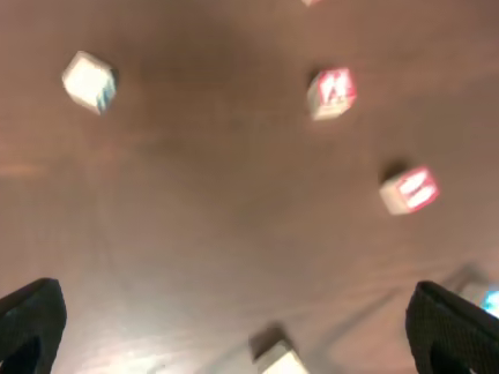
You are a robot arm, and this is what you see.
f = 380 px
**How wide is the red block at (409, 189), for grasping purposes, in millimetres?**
49mm

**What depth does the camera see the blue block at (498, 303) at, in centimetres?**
33.0cm

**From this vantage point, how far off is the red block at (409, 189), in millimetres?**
334mm

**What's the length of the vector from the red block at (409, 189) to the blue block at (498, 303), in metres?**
0.128m

